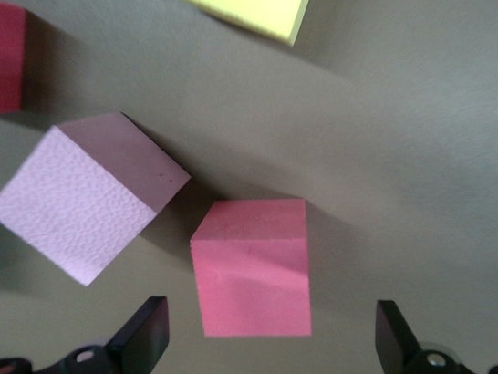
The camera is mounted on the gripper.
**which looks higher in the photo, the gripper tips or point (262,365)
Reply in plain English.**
The gripper tips are higher in the photo.

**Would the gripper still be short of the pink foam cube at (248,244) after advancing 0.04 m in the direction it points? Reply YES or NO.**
NO

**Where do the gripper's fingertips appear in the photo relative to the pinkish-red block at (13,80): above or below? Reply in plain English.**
The gripper's fingertips appear below the pinkish-red block at (13,80) in the photo.

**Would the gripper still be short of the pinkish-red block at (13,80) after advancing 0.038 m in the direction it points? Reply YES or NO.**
YES

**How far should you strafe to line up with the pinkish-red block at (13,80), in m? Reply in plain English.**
The off-center distance of the pinkish-red block at (13,80) from the gripper centerline is 0.156 m left.

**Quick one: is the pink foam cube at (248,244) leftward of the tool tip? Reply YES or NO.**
YES

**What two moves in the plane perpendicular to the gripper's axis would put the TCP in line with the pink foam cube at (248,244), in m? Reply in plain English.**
The sideways and vertical offset from the gripper's axis to the pink foam cube at (248,244) is 0.013 m left and 0.031 m up.

